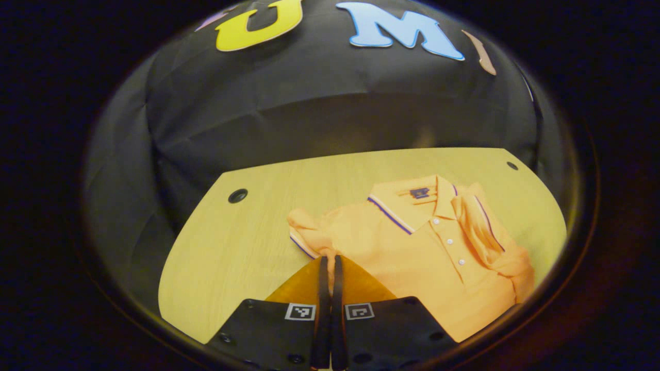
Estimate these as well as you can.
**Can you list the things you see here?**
There is a polo shirt on a table, a dark backdrop with colorful letters, and a black gripper with two square printed markers.

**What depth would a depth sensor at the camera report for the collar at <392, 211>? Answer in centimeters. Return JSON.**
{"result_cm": 26.0}

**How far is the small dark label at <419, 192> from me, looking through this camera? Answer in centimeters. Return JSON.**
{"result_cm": 28.5}

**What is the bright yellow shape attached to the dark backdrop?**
A letter U

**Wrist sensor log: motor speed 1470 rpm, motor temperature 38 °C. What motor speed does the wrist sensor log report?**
1470 rpm

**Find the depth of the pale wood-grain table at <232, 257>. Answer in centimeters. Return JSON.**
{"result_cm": 22.1}

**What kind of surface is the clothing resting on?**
A light wooden tabletop

